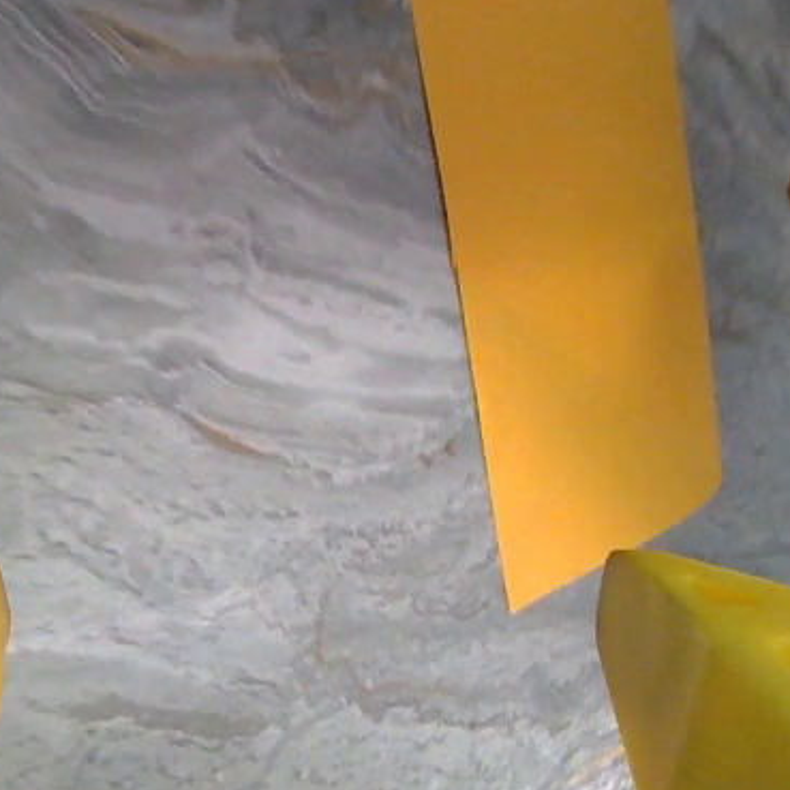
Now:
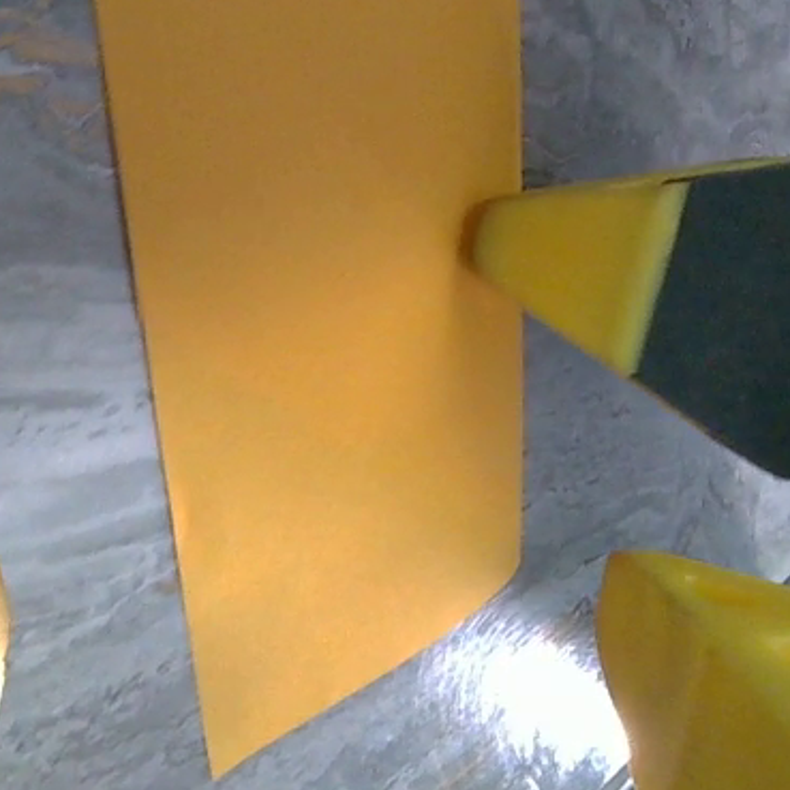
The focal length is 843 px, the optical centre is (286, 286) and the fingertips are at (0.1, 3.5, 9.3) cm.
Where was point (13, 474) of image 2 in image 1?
[351, 338]
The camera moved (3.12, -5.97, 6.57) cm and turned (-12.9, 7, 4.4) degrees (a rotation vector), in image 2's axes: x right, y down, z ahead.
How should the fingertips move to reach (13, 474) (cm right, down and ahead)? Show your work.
Same point in image 1: (351, 338)
Lens distortion: small
Corrected for the turn = (351, 338) rotated by (12.9, -7, -4.4) degrees = (244, 146)
Shift in y = 146 - 474 = -328 px
Pixels from centre = 146 - 286 = -140 px
Depth = (focal length × move down - pixels from centre × move ahead) / shift = (843 × (-5.97) - (-140) × 6.57) / (-328) = (-5032.71 - (-919.8)) / (-328) = -4112.91 / (-328) = 12.5 cm
Right of the camera = (x - centre x) × depth / focal length = (13 - 286) × 12.5 / 843 = -4.0 cm
Down from the camera = (y - centre y) × depth / focal length = (474 - 286) × 12.5 / 843 = 2.8 cm
Offset = (right, down, depth) - fingertips = (-4.0, 2.8, 12.5) - (0.1, 3.5, 9.3) = (-4.1, -0.7, 3.2) cm
Is that point where the fingertips would close? no
